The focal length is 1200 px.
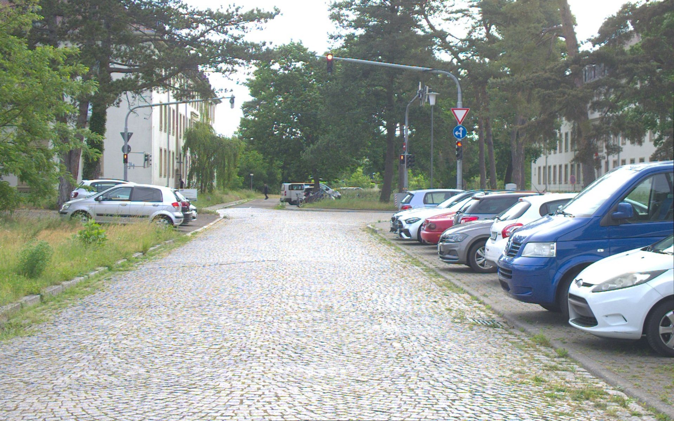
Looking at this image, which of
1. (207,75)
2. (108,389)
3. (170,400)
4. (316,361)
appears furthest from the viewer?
(207,75)

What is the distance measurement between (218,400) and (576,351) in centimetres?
458

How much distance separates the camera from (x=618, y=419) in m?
8.60

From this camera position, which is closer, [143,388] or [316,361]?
[143,388]

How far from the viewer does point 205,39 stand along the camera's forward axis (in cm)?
5771

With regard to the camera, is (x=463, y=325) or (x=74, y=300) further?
(x=74, y=300)

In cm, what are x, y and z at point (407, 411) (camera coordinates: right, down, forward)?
(50, 142, 835)

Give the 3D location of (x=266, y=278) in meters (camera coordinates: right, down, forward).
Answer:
(-1.09, 1.16, 19.31)

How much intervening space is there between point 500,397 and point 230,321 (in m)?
5.00

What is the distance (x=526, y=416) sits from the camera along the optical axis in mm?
8324

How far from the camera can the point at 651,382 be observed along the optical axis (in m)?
10.1

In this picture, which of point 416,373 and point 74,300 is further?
point 74,300

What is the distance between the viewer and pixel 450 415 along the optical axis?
26.8ft

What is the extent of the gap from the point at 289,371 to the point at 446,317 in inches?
192

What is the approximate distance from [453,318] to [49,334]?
4940 mm

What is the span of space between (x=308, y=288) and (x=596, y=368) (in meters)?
7.31

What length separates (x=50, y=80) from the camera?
3788 cm

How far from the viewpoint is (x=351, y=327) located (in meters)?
13.4

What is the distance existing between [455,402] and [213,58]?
151 ft

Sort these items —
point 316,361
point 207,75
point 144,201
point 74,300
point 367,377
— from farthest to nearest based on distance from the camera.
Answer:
1. point 207,75
2. point 144,201
3. point 74,300
4. point 316,361
5. point 367,377

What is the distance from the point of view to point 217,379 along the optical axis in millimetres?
9511

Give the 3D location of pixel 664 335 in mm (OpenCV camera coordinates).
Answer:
(3132, 1217, 11434)

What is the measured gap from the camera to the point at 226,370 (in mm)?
10108
